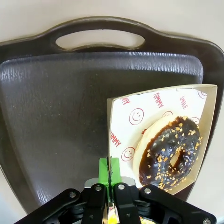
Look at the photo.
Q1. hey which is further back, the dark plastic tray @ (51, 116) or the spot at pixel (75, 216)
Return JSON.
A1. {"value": "dark plastic tray @ (51, 116)"}

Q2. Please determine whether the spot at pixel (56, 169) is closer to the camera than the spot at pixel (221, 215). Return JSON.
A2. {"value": true}

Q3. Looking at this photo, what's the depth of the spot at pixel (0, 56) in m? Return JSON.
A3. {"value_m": 0.150}

